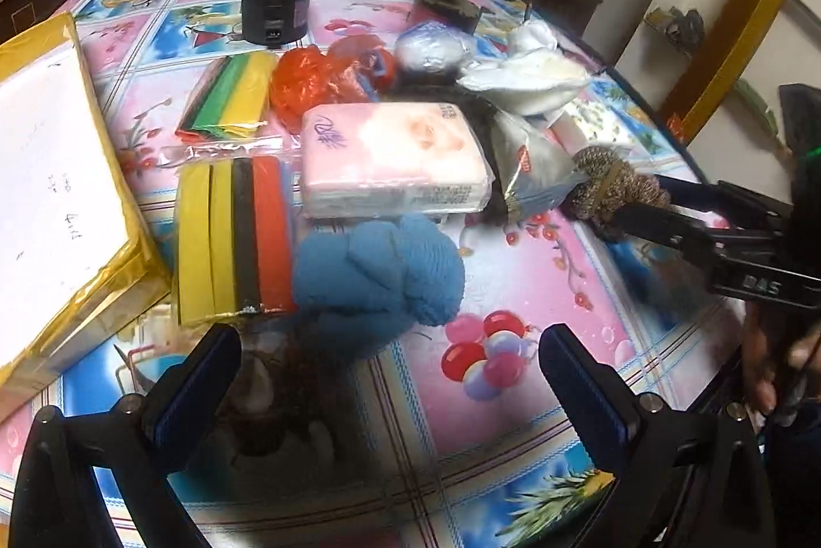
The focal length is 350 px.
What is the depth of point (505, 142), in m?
0.156
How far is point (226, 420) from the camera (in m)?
0.105
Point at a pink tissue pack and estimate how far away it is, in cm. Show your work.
Pixel: (392, 157)
Edges: (302, 161), (483, 157)
Apparent size = √((483 - 302)² + (161 - 157)²) = 181 px
True size ≈ 7.5 cm
Depth = focal length · true size / apparent size = 350 · 7.5 / 181 = 14.5 cm
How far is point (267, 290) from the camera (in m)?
0.121
